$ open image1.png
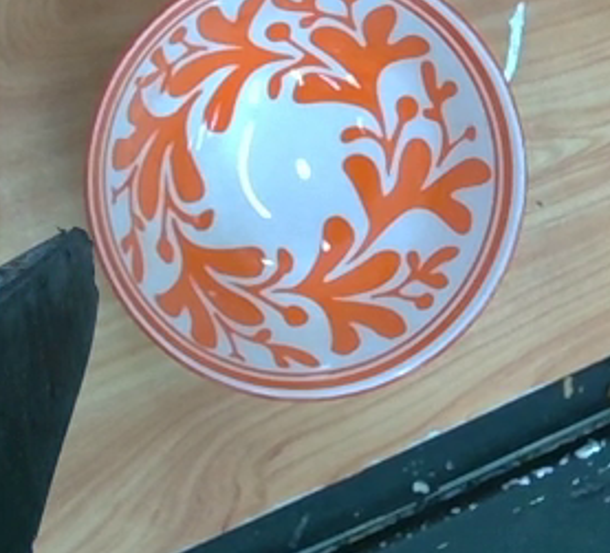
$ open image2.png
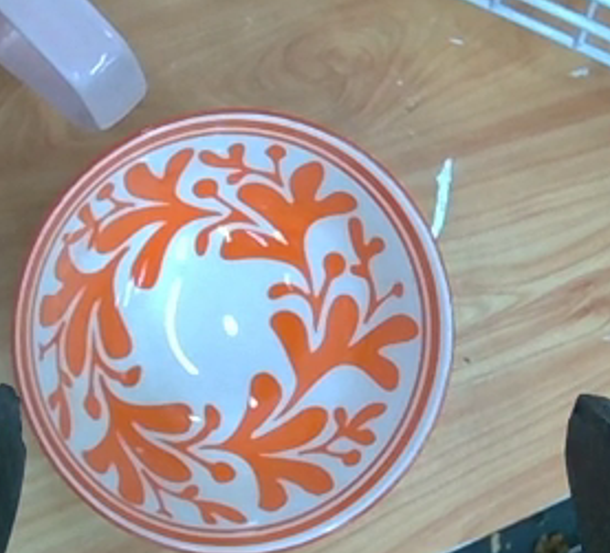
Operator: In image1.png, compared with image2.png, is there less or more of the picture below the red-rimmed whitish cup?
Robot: more
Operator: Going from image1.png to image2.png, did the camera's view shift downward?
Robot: no
